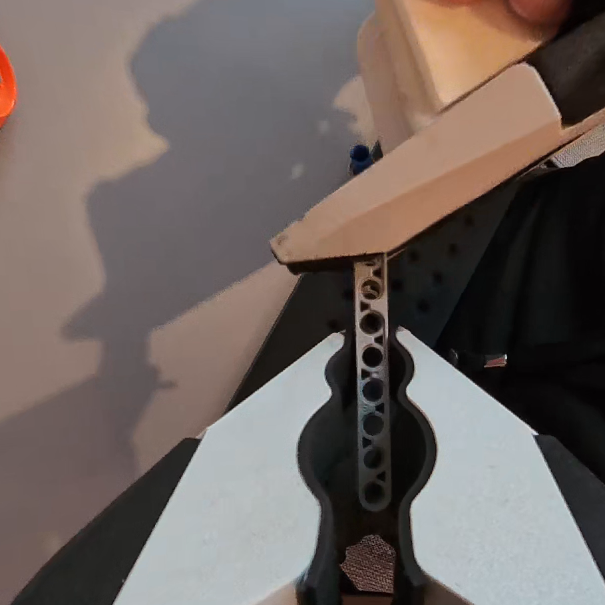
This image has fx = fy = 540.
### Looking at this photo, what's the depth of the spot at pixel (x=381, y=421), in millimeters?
120mm

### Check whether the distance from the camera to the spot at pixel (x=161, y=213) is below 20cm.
no

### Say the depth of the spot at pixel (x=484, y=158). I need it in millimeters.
109mm

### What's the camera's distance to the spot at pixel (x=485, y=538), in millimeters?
69mm

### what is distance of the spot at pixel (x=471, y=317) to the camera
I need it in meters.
0.35m

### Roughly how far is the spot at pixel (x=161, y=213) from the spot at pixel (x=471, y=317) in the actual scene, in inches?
8in

